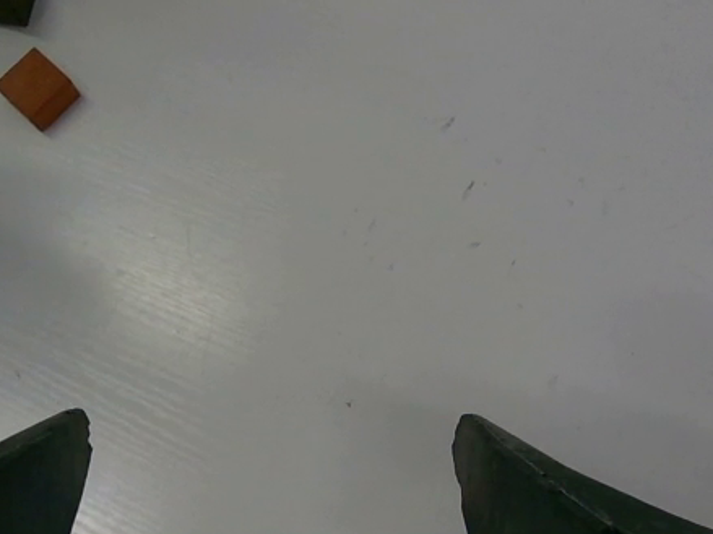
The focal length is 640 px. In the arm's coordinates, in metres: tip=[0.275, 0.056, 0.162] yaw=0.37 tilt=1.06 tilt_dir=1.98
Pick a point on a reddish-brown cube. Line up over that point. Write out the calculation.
Reddish-brown cube: at (36, 83)
Going straight down, the gripper lands at: (308, 446)
Offset right in the image: about -0.138 m
Offset up in the image: about 0.183 m
Image right, in the arm's axes = (cos(yaw), sin(yaw)) = (cos(0.37), sin(0.37)) = (0.932, 0.362)
Image up, in the arm's axes = (-sin(yaw), cos(yaw)) = (-0.362, 0.932)
Move = offset right * image right + offset up * image up = -0.138 * (0.932, 0.362) + 0.183 * (-0.362, 0.932) = (-0.195, 0.121) m
New position = tip + move = (0.275, 0.056) + (-0.195, 0.121) = (0.080, 0.177) m
Distance to move = sqrt((-0.195)^2 + 0.121^2) = 0.229 m
Lined up already (within 0.02 m)? 0.229 >= 0.02, so no
